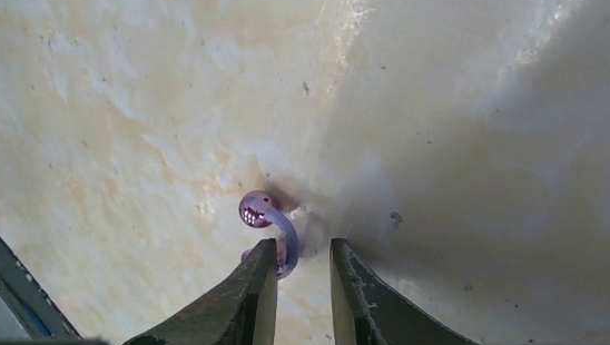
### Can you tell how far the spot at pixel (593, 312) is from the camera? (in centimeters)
I'd say 10.4 centimeters.

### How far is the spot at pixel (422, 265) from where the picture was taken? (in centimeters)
13.1 centimeters or so.

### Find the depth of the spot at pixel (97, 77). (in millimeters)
It's about 214 millimeters away.

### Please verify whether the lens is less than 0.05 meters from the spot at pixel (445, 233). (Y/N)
N

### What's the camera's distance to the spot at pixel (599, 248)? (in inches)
Roughly 3.9 inches.

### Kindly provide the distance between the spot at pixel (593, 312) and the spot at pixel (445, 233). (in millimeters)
Approximately 37 millimeters.

